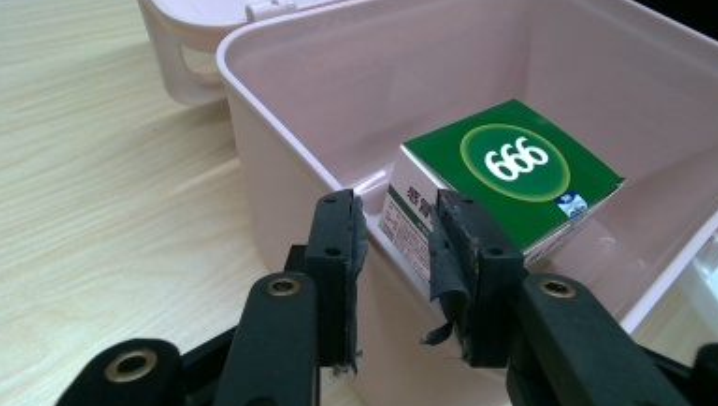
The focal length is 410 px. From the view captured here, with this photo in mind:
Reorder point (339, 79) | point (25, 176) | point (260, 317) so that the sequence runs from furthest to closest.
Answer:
point (25, 176) → point (339, 79) → point (260, 317)

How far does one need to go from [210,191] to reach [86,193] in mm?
74

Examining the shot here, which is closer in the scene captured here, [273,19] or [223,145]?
[273,19]

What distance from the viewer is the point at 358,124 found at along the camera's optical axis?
234 mm

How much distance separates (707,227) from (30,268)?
0.302 metres

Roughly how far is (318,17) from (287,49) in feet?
0.064

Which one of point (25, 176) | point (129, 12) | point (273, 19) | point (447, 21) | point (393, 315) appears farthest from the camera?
point (129, 12)

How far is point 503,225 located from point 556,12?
0.511 feet

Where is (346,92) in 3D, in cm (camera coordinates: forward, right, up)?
(21.2, -0.6, 5.7)

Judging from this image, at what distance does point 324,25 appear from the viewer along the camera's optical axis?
17.8 cm

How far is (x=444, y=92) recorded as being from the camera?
0.262 meters

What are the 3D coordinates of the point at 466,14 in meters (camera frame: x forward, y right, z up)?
(0.232, 0.062, 0.108)

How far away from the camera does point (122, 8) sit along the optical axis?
0.393m

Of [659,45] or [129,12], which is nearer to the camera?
[659,45]

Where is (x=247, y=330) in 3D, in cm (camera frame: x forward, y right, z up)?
(6.0, -1.7, -1.9)

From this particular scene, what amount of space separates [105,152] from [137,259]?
93mm

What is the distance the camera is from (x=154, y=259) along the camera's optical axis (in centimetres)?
23.2

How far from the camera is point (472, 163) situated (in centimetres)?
19.3

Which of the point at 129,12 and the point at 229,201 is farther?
the point at 129,12

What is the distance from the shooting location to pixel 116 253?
23.1 cm

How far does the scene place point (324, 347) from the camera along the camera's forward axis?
0.254 feet

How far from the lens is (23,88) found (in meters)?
0.307

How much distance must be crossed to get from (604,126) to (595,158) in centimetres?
6.4
